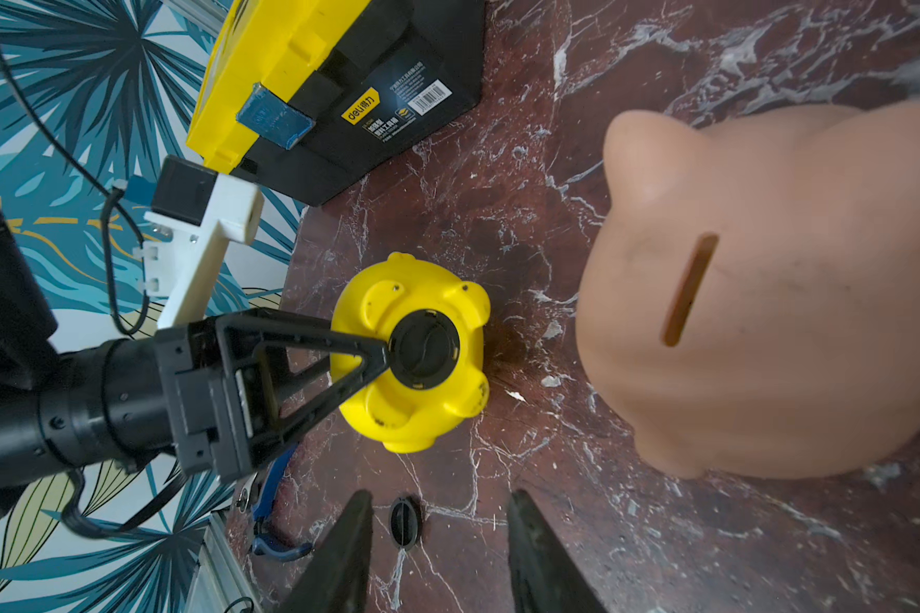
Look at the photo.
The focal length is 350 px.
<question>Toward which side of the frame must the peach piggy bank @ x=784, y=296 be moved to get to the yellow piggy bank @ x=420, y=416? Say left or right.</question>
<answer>left</answer>
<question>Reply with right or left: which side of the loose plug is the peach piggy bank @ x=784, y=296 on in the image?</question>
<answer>right</answer>
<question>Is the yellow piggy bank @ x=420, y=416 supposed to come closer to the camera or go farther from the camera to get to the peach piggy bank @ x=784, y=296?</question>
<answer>closer</answer>
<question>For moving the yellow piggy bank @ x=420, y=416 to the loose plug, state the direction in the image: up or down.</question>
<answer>down</answer>
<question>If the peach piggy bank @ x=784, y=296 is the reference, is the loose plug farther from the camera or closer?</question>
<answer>farther</answer>
